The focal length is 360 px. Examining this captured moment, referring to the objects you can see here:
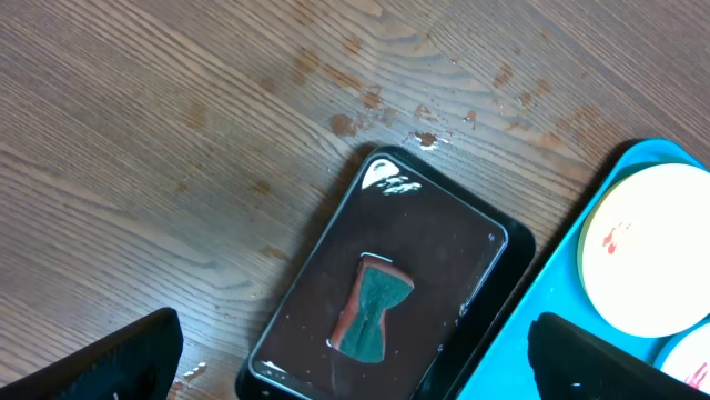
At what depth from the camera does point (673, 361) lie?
0.41 m

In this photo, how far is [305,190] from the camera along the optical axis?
34.3cm

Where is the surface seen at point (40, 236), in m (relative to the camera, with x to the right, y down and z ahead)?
(-0.282, 0.031, 0.319)

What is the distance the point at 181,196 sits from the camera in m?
0.33

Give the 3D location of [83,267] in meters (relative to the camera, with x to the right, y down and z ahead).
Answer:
(-0.249, 0.061, 0.327)

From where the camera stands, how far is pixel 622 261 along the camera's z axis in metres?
0.39

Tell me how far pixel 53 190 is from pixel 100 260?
7.3 centimetres

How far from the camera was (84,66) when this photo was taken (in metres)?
0.31

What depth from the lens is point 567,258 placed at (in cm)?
38.5

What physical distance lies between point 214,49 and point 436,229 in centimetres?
26.6

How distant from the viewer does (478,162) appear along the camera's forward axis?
362 mm

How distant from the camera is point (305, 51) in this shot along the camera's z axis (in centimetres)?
32.7

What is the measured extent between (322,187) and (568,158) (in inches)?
10.13

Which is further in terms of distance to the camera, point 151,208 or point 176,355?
point 151,208

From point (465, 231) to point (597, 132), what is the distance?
0.17 metres

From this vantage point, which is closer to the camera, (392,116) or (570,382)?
(570,382)

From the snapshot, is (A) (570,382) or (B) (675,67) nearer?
(A) (570,382)

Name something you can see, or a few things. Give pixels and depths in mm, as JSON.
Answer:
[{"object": "black tray", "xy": [444, 235], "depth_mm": 363}, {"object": "sponge", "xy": [372, 309], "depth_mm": 342}]
